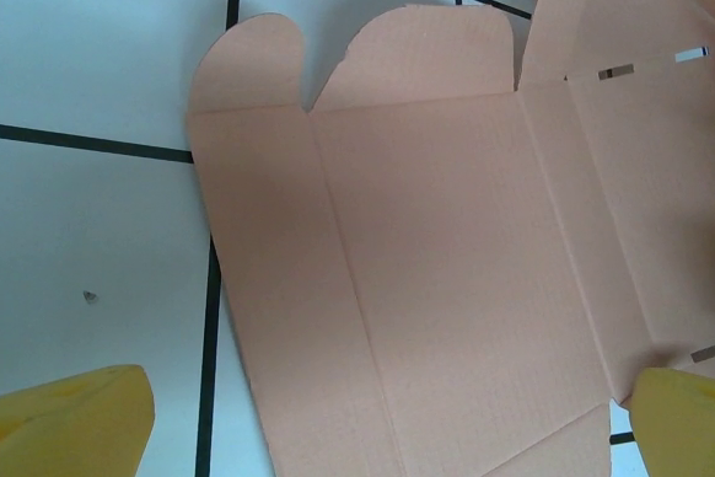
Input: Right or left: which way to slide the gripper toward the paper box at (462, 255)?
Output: right
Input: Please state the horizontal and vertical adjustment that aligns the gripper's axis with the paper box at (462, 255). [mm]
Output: right 29 millimetres and down 27 millimetres
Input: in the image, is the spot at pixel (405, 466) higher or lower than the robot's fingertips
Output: lower
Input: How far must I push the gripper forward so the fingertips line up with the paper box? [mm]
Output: about 96 millimetres
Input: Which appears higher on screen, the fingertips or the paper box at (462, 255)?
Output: the paper box at (462, 255)
